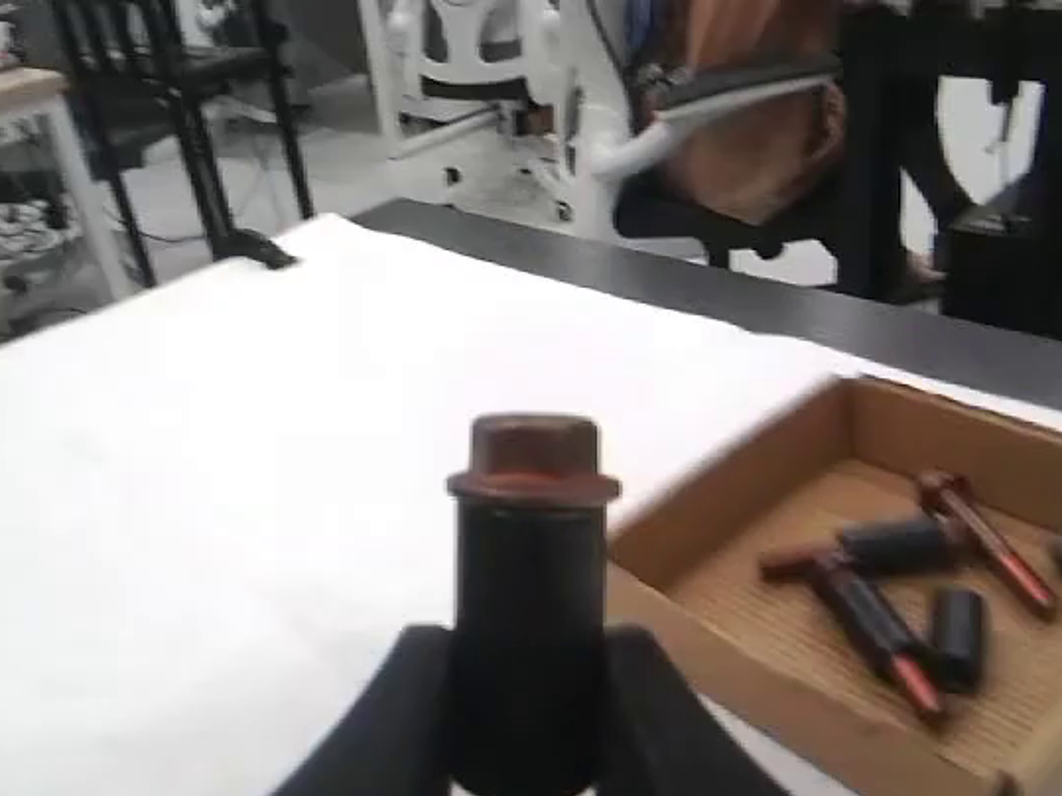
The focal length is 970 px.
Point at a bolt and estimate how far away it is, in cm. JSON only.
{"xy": [942, 491], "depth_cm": 37.7}
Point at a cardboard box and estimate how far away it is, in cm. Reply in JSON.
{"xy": [832, 464], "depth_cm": 42.0}
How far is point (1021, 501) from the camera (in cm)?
37.3
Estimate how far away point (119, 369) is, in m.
0.60
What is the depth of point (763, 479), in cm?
39.3
